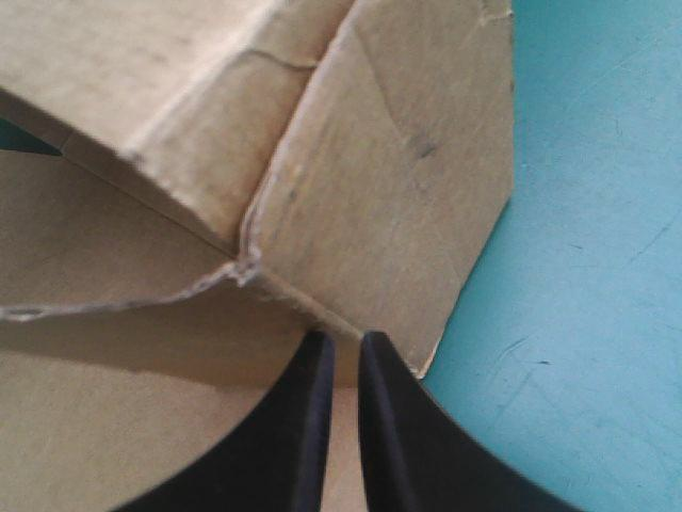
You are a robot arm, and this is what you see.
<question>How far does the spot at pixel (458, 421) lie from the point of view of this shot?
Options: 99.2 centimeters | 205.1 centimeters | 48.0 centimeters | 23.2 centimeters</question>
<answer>23.2 centimeters</answer>
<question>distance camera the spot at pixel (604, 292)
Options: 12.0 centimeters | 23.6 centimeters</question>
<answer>23.6 centimeters</answer>
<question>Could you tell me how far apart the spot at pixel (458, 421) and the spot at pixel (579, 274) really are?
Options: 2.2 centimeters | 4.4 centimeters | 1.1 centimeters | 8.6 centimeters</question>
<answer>8.6 centimeters</answer>
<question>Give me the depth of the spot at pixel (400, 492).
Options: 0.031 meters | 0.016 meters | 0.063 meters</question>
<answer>0.063 meters</answer>
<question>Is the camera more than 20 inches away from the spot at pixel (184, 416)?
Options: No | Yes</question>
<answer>No</answer>
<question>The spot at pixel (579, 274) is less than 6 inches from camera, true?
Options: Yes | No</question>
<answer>No</answer>
